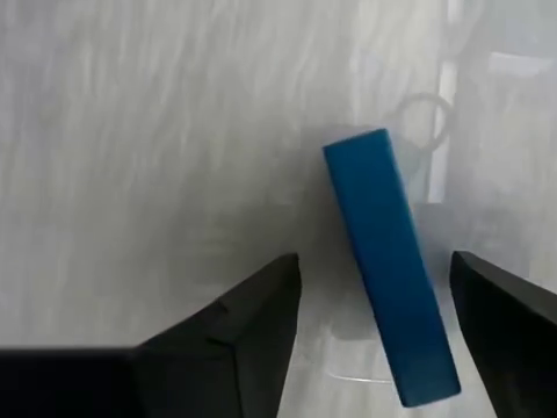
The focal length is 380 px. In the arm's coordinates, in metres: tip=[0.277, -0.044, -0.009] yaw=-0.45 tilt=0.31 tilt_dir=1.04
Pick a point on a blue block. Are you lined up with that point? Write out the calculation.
Blue block: pixel (386, 261)
Going straight down, the gripper lands at: (371, 274)
Gap right in the picture ~ 0.002 m
Gap up in the picture ~ 0.008 m
Picture right, in the arm's axes = (cos(yaw), sin(yaw)) = (cos(-0.45), sin(-0.45)) = (0.900, -0.435)
Picture up, in the arm's axes = (-sin(yaw), cos(yaw)) = (0.435, 0.900)
Move = gap right * picture right + gap up * picture up = 0.002 * (0.900, -0.435) + 0.008 * (0.435, 0.900) = (0.005, 0.006) m
Goal = tip + move = (0.277, -0.044) + (0.005, 0.006) = (0.282, -0.038) m
Distance to move = sqrt(0.005**2 + 0.006**2) = 0.008 m
Lined up (within 0.02 m)? 0.008 < 0.02, so yes
